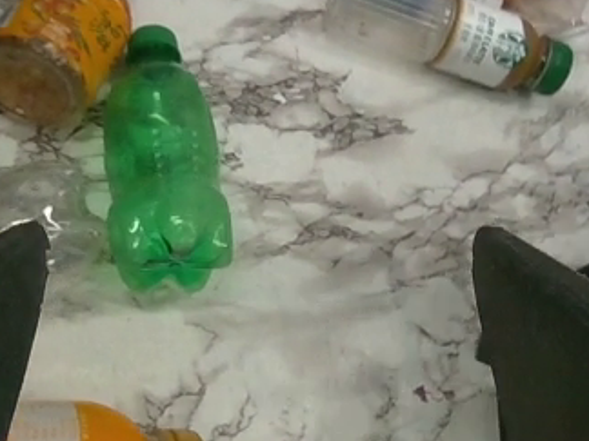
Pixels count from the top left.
- Scanning the photo from top to bottom, do you reach the green bottle located at (169, 224) before the orange juice bottle located at (49, 57)?
Options: no | yes
- no
- If I'm facing the camera, should I look to my right or left of the orange juice bottle located at (49, 57) to find the green bottle located at (169, 224)?
Options: left | right
- left
- Scanning this photo from bottom to top, which of the orange juice bottle located at (49, 57) or the green bottle located at (169, 224) do you reach last?
Options: the green bottle | the orange juice bottle
- the orange juice bottle
- Once the picture is given a quarter turn to the left, is the orange juice bottle located at (49, 57) positioned higher or lower than the green bottle located at (169, 224)?
Options: lower | higher
- lower
